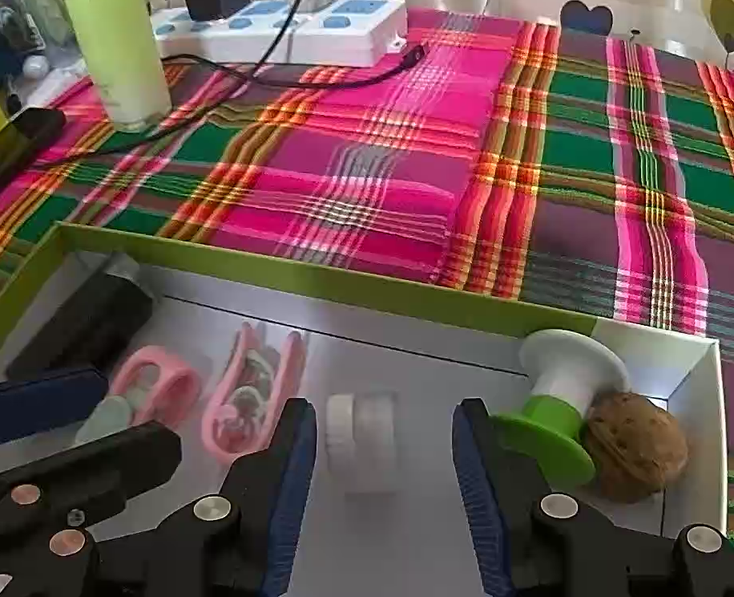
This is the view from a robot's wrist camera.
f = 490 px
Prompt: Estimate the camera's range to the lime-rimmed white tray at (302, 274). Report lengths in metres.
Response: 0.146 metres.

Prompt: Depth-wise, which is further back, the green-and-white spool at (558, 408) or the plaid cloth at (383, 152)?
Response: The plaid cloth.

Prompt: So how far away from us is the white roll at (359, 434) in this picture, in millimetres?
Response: 121 millimetres.

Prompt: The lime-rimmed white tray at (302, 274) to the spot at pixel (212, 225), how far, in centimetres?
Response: 8.7 centimetres.

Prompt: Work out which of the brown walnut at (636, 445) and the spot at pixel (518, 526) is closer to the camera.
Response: The spot at pixel (518, 526).

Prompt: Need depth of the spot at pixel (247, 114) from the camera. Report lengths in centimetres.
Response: 27.2 centimetres.

